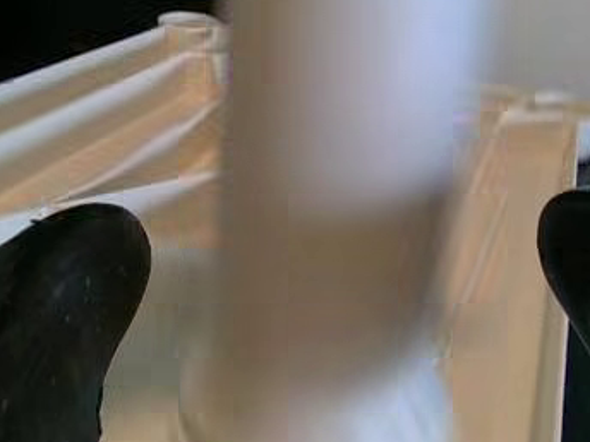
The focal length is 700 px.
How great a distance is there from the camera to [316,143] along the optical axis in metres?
0.088

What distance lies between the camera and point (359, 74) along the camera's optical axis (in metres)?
0.086

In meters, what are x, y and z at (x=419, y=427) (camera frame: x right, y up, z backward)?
(0.020, -0.033, -0.113)

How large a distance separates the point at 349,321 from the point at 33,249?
0.042 metres

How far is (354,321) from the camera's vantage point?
97 mm

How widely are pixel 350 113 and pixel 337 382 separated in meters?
0.040

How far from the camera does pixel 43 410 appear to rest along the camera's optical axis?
70 mm

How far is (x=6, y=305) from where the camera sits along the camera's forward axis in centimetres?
7.0

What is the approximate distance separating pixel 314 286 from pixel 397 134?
0.023 m

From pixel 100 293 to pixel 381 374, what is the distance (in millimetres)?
43

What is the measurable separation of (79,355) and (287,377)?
3.2 centimetres

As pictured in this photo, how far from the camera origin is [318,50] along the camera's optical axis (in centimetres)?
8.5

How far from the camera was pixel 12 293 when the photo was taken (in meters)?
0.072

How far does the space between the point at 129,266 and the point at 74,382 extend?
0.020 metres

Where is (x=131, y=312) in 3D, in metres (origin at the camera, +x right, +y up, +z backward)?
(-0.022, -0.013, -0.096)

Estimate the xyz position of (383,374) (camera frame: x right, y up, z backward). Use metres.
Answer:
(0.013, -0.022, -0.104)

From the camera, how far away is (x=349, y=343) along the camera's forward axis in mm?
99

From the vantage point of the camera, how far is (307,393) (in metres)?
0.102
